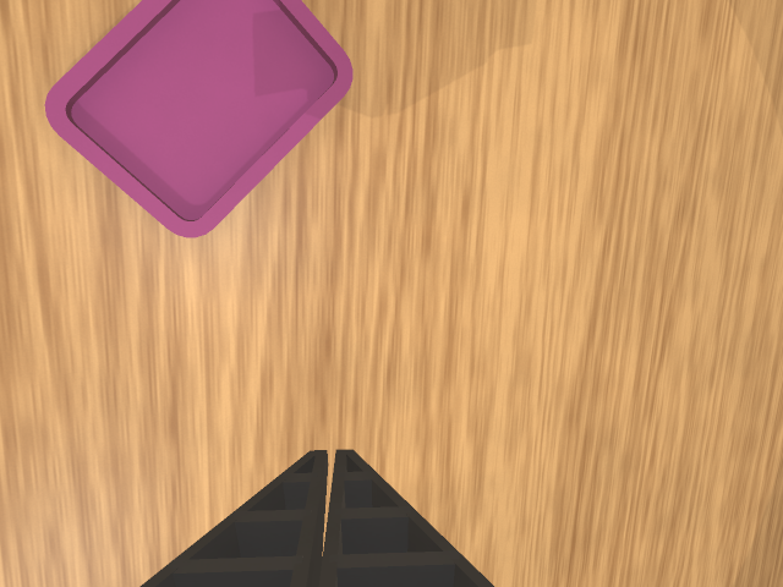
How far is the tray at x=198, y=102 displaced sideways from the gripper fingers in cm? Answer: 5.4 left
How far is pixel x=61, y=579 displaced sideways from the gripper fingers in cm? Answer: 12.2 left
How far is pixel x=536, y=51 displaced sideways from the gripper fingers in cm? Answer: 8.6 right
